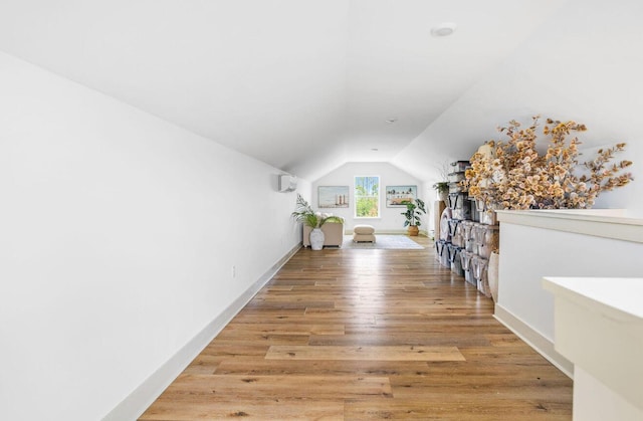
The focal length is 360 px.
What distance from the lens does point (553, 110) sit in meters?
3.02

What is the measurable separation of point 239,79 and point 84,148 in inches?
39.2

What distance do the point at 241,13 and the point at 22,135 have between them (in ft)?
3.17

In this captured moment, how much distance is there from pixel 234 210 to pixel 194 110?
1449 millimetres

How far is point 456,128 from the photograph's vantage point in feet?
15.2

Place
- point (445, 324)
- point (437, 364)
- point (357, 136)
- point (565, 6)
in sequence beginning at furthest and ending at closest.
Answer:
1. point (357, 136)
2. point (445, 324)
3. point (437, 364)
4. point (565, 6)

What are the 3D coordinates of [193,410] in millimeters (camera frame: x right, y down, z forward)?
(-667, 1041, 1874)

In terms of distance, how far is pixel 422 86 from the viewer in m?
3.42

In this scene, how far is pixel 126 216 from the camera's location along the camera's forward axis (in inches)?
70.2

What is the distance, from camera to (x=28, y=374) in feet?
4.03

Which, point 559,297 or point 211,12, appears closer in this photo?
point 559,297

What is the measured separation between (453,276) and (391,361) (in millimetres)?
2876

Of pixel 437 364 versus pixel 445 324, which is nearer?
pixel 437 364

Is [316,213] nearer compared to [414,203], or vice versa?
[316,213]

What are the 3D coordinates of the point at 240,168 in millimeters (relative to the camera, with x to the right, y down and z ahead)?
(-836, -436, 3721)

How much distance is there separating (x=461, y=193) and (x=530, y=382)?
122 inches

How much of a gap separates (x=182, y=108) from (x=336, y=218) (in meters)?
5.93

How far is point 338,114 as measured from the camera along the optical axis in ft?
14.0

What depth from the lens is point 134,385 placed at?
1822 mm

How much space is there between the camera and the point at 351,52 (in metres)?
2.62

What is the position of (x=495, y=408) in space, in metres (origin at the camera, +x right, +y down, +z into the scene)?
(0.91, 1.03, 1.88)

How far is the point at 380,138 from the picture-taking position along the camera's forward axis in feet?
20.7

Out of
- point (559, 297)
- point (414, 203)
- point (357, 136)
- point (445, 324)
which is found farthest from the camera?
point (414, 203)
